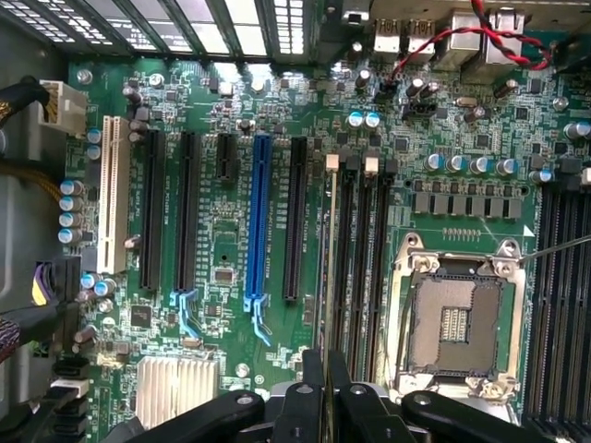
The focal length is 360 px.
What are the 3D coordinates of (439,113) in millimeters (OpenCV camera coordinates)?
(82, -64, 205)

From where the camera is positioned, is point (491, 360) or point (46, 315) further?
point (491, 360)

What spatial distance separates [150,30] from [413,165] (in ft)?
0.508

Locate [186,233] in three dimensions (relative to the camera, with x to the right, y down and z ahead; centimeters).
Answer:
(-6.1, 0.4, 20.3)

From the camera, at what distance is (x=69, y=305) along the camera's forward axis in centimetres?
19.9

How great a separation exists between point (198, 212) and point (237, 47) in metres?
0.093

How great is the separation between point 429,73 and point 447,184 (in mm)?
63

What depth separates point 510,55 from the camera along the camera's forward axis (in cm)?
10.8

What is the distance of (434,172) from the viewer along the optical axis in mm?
206

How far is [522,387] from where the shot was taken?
210 millimetres

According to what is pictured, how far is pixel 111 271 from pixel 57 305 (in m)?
0.037

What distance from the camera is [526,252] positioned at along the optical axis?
20.7 cm

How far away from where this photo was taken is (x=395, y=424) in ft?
0.280

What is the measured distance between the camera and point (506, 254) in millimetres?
207

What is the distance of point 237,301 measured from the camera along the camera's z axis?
0.212 meters

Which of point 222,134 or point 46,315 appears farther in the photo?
point 222,134

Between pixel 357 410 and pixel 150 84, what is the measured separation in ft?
0.651

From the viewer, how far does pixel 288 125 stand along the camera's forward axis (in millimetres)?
208

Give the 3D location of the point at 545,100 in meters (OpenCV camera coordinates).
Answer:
(0.142, -0.071, 0.204)

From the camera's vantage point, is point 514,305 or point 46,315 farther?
point 514,305
